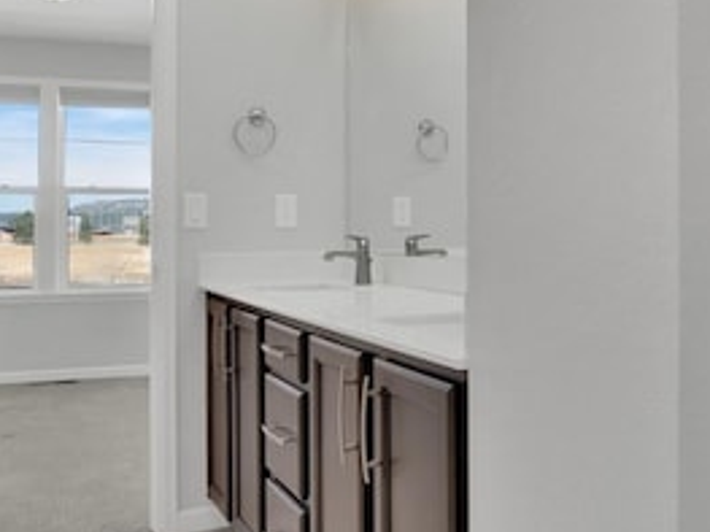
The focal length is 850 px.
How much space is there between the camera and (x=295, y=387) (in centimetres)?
220

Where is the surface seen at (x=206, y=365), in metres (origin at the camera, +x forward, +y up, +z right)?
(3.28, -0.36, -0.52)

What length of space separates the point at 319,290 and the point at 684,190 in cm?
222

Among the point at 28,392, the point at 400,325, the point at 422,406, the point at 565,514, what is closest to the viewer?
the point at 565,514

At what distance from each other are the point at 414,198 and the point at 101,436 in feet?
8.51

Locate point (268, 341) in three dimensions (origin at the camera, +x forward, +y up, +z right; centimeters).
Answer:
(244, -20, -22)

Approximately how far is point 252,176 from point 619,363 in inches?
103

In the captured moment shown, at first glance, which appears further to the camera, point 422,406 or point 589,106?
point 422,406

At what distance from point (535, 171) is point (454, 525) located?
66 cm

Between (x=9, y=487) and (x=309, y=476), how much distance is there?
223 centimetres

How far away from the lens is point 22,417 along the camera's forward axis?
5258 mm

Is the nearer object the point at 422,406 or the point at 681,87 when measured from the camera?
the point at 681,87

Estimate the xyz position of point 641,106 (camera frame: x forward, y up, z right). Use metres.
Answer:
(0.82, 0.16, 0.29)

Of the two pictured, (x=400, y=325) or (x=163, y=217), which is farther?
(x=163, y=217)

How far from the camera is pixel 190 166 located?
3.27 metres

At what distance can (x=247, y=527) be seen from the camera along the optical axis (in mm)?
2779

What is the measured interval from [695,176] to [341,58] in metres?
2.84

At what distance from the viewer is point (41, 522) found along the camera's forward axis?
3418mm

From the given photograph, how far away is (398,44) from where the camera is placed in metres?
3.06

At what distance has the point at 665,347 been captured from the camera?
80cm

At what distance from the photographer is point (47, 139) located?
6.48 meters

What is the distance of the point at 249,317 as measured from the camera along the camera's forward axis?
2646 mm

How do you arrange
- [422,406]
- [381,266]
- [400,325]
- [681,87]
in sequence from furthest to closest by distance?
[381,266] → [400,325] → [422,406] → [681,87]
